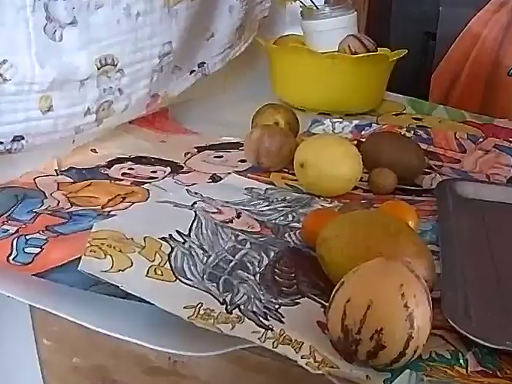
Operator: Looking at the tan striped melon-like fruit at 381,312, how wide is it?
[1] 2 in
[2] 4 in
Robot: 1
Operator: Please compare the tan striped melon-like fruit at 381,312 and the yellow bowl at 310,81 and say which is nearer to the camera.
[1] the yellow bowl
[2] the tan striped melon-like fruit
Robot: 2
Operator: How far away does the kiwi at 385,148 sit from the point where this was shot?
[1] 35 in
[2] 21 in
Robot: 2
